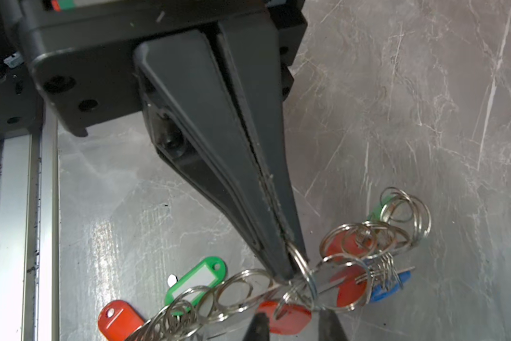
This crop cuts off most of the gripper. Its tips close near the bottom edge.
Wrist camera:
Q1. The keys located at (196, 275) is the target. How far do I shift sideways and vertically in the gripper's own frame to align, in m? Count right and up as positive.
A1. (-0.073, -0.112)

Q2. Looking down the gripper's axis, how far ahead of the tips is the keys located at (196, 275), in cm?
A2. 11.9

